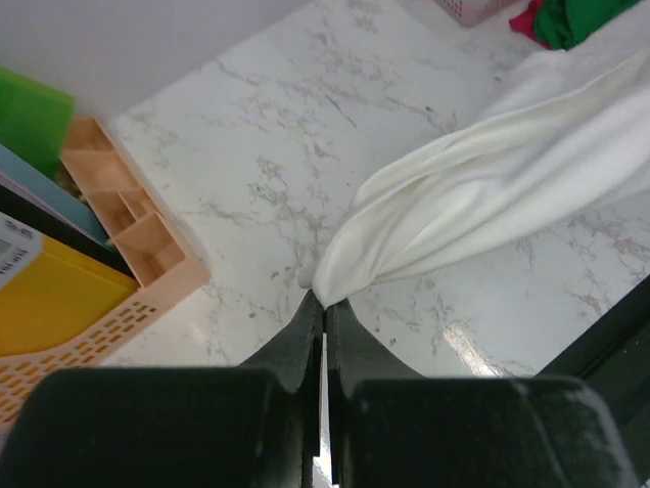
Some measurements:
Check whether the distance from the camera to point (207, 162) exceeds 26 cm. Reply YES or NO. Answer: YES.
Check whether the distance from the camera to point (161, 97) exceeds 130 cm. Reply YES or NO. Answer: NO.
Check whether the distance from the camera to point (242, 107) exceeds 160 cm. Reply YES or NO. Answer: NO.
